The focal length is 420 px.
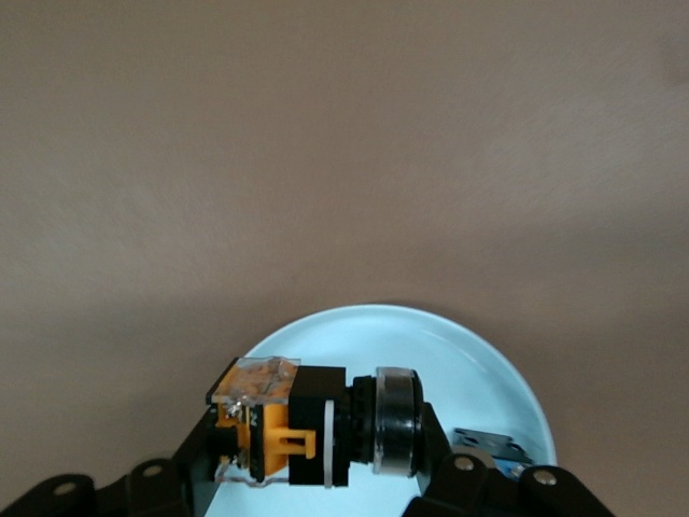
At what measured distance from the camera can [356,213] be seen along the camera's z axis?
0.737ft

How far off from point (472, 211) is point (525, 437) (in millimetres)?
122

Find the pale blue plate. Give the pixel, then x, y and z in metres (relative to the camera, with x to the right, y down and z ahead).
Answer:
(463,355), at (0.061, 0.049, 0.221)

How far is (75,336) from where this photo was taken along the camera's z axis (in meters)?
0.234

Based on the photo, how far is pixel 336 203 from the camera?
0.737ft

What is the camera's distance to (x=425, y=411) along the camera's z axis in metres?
0.146

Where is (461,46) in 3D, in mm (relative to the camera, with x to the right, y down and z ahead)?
(60, -114, 218)

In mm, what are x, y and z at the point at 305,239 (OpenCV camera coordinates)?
(-23, -13, 226)

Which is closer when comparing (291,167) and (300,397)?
(300,397)

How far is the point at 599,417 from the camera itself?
8.90 inches

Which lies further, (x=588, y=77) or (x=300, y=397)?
(x=588, y=77)

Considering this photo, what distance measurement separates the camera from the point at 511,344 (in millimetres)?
226

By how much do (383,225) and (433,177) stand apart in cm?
3.7

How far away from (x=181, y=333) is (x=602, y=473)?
24.5cm

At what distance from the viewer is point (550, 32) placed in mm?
216

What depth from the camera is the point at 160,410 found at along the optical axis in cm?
23.4

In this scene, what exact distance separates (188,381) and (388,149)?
169 mm

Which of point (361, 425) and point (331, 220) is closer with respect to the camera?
point (361, 425)

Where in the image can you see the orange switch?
(281,428)
